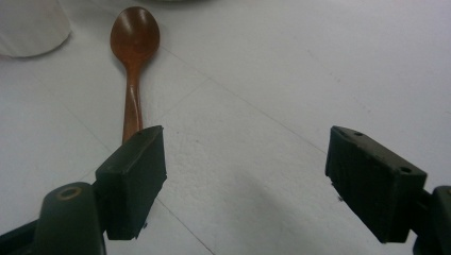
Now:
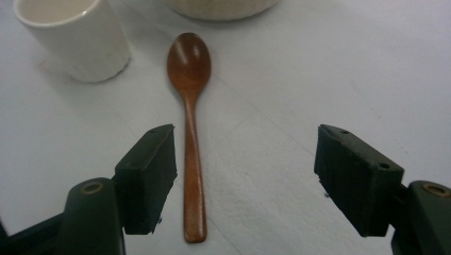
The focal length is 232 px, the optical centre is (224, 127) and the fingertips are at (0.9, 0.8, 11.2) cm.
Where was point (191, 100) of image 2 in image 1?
[137, 71]
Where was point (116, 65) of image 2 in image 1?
[52, 39]
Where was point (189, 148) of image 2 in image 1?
[130, 115]
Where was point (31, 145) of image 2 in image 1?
out of view
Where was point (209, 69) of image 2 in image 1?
[157, 41]
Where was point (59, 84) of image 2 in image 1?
out of view
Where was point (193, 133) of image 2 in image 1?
[135, 102]
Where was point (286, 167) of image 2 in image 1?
[243, 132]
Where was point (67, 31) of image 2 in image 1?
out of view
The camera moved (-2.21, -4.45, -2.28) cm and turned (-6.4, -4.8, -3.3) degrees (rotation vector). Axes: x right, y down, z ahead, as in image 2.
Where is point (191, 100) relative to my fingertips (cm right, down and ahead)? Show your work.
In image 1: (137, 71)
Lens distortion: small
With the camera's turn undone = (137, 71) rotated by (6.4, 4.8, 3.3) degrees = (160, 40)
Parallax in y = 40 - 100 = -60 px
Pixels from centre = 40 - 127 = -87 px
Depth = (focal length · move down - pixels from centre · move ahead) / parallax = (232 · (-4.45) - (-87) · (-2.28)) / (-60) = (-1032.4 - 198.36) / (-60) = -1230.76 / (-60) = 20.5 cm
Right of the camera = (x - centre x) · depth / focal length = (191 - 224) · 20.5 / 232 = -2.9 cm
Down from the camera = (y - centre y) · depth / focal length = (100 - 127) · 20.5 / 232 = -2.4 cm
From the fingertips = (right, down, depth) - fingertips = (-2.9, -2.4, 20.5) - (0.9, 0.8, 11.2) = (-3.8, -3.2, 9.3) cm
If I closed now, would that point be between the fingertips? no
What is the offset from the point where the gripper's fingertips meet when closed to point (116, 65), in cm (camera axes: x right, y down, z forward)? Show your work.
In image 1: (52, 39)
Lens distortion: small
With the camera's turn undone = (52, 39) rotated by (6.4, 4.8, 3.3) degrees = (79, 5)
Parallax in y = 5 - 65 = -60 px
Pixels from centre = 5 - 127 = -122 px
Depth = (focal length · move down - pixels from centre · move ahead) / parallax = (232 · (-4.45) - (-122) · (-2.28)) / (-60) = (-1032.4 - 278.16) / (-60) = -1310.56 / (-60) = 21.8 cm
Right of the camera = (x - centre x) · depth / focal length = (116 - 224) · 21.8 / 232 = -10.1 cm
Down from the camera = (y - centre y) · depth / focal length = (65 - 127) · 21.8 / 232 = -5.8 cm
From the fingertips = (right, down, depth) - fingertips = (-10.1, -5.8, 21.8) - (0.9, 0.8, 11.2) = (-11.0, -6.6, 10.6) cm
If I closed now, would that point be between the fingertips? no
